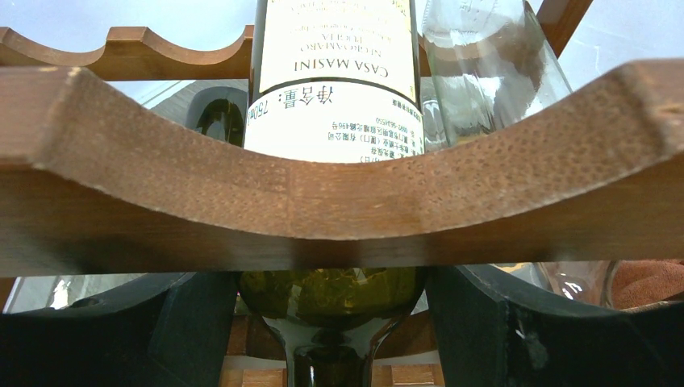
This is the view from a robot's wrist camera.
Prompt: Which is farther out, point 340,47 or point 414,247?
Response: I'd go with point 340,47.

Prompt: Tell me the distance from the viewpoint to point 455,361.
Response: Maybe 11 cm.

Prompt: Estimate the distance between the camera and point 576,35.
Response: Maybe 35 cm.

Prompt: Next, the distance between point 455,361 and point 576,35.
Response: I'd say 39 cm.

Prompt: How far is point 414,247 away from point 257,44?
Response: The distance is about 11 cm.

Prompt: How far away from the viewer does point 257,44 sit?
Response: Point 257,44 sits about 13 cm away.

